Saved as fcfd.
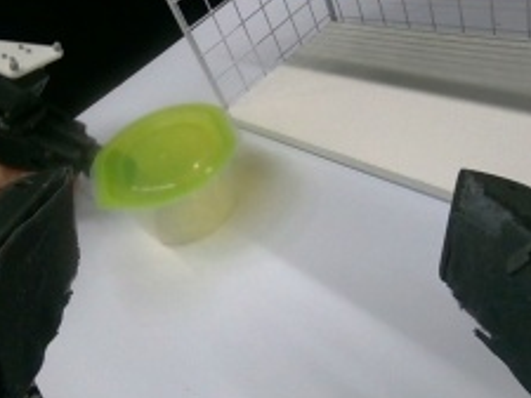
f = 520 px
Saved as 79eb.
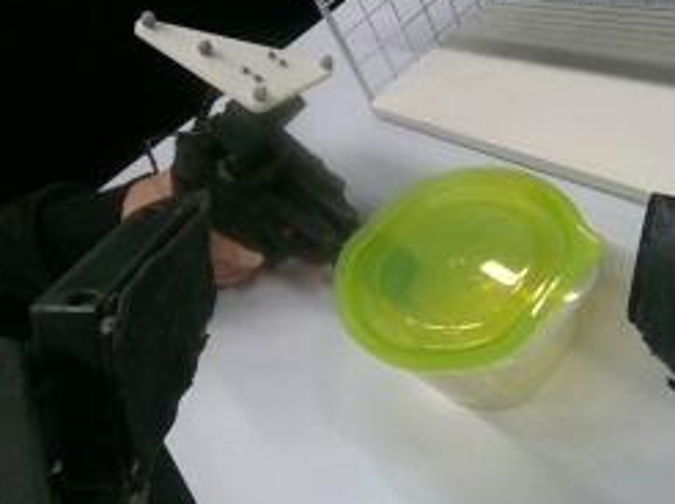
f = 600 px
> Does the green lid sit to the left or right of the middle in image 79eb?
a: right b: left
a
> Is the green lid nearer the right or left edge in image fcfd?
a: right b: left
b
